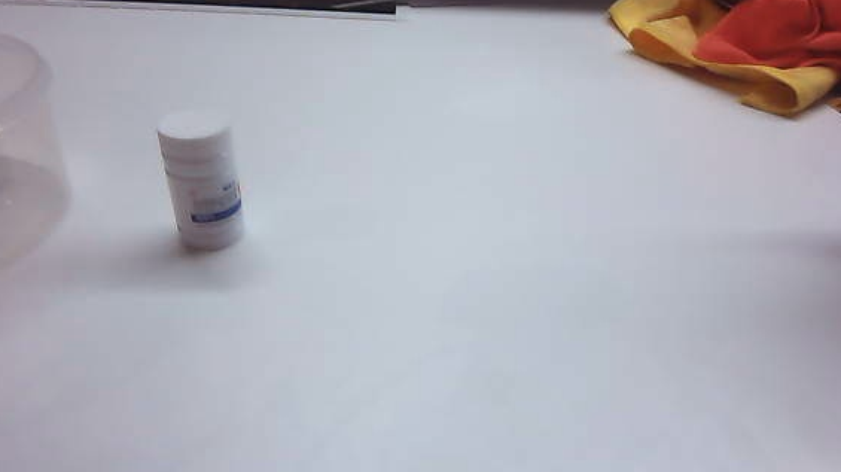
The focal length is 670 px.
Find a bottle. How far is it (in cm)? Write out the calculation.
Pixel: (194, 137)
Endpoints: (190, 111), (213, 249)
Apparent size = sqrt((213 - 190)^2 + (249 - 111)^2) = 140 px
Actual size: about 6.8 cm
Depth = focal length * actual size / apparent size = 670 * 6.8 / 140 = 32.5 cm
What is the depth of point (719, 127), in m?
0.495
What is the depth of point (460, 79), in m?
0.543
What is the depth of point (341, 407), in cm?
26.5
